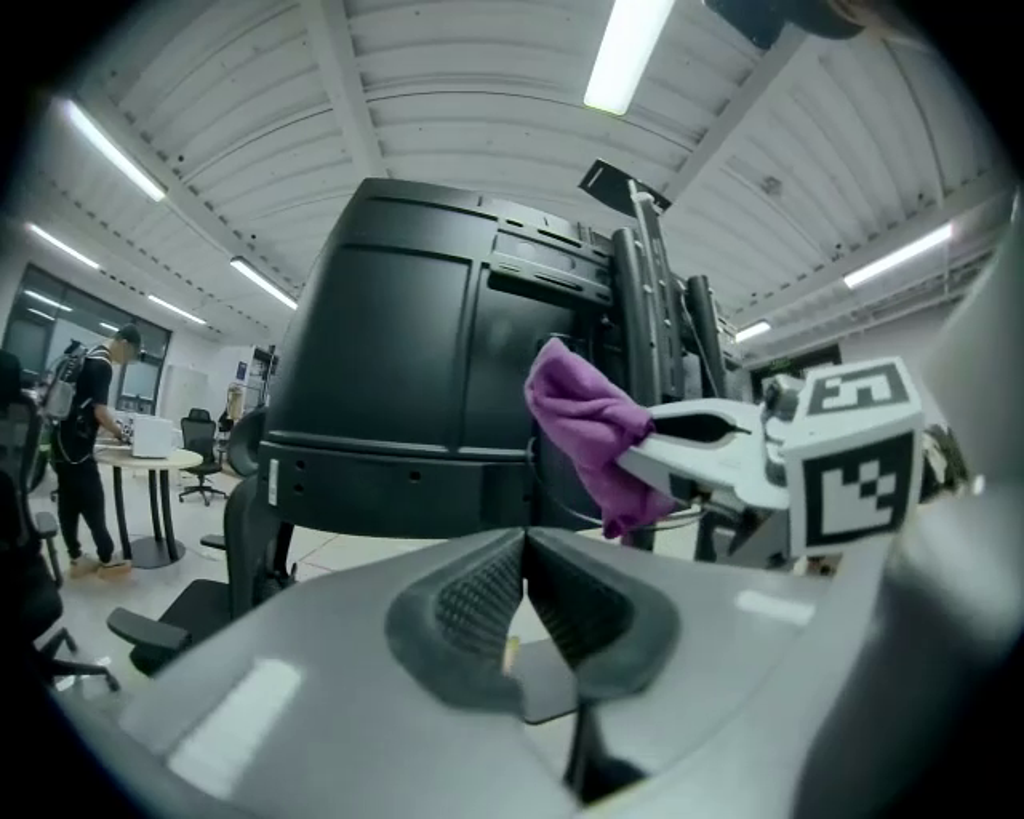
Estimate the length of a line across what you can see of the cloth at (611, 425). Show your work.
Actual size ≈ 6.8 cm
Edges: (564, 455), (643, 406)
Size in the image = sqrt((643 - 564)^2 + (455 - 406)^2) = 93 px
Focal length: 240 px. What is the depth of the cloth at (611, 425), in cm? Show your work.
Distance = focal length * actual size / size in the image = 240 * 6.8 / 93 = 17.5 cm
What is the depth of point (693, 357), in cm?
43.8
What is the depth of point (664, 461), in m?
0.14
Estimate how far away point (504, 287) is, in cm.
31.8
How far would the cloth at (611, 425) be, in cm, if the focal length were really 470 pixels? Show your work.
Distance = focal length * actual size / size in the image = 470 * 6.8 / 93 = 34.4 cm
